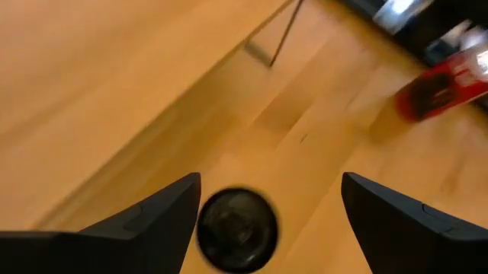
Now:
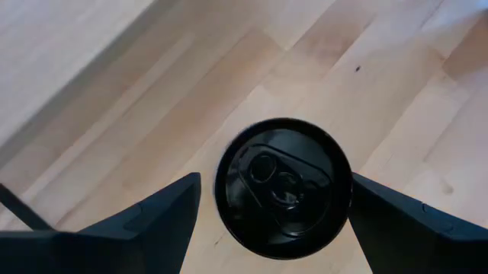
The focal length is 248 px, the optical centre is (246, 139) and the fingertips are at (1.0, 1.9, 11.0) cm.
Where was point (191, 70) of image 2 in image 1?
[173, 141]
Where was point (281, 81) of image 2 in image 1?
[245, 148]
